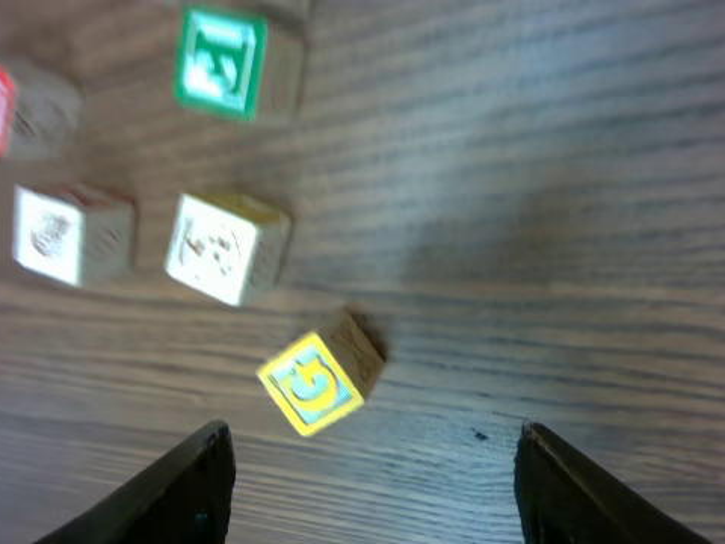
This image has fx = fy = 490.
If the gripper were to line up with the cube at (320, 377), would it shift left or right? Left
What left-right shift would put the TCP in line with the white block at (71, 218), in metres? 0.111m to the left
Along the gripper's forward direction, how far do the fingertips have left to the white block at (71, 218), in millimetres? Roughly 99mm
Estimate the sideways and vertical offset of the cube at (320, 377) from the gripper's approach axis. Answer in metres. 0.017m to the left, 0.031m down
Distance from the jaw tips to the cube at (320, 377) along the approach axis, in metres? Roughly 0.064m
